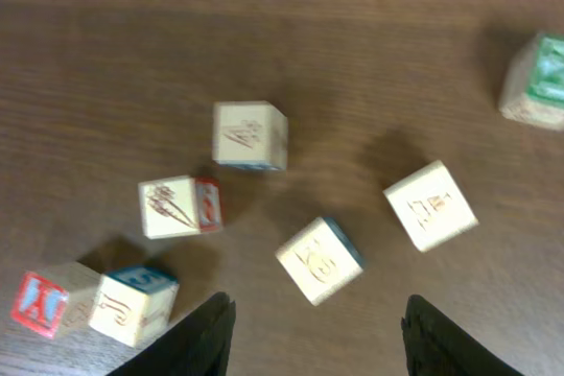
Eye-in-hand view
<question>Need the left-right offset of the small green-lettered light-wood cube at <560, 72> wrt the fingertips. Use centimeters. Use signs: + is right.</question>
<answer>11</answer>
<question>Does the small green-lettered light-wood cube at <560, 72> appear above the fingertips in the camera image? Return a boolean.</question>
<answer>True</answer>
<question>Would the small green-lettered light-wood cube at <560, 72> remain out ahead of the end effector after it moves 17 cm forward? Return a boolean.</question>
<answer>False</answer>
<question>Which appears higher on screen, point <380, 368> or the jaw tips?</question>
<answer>The jaw tips</answer>
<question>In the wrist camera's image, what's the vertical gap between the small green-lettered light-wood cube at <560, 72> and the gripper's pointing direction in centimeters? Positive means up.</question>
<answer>6</answer>
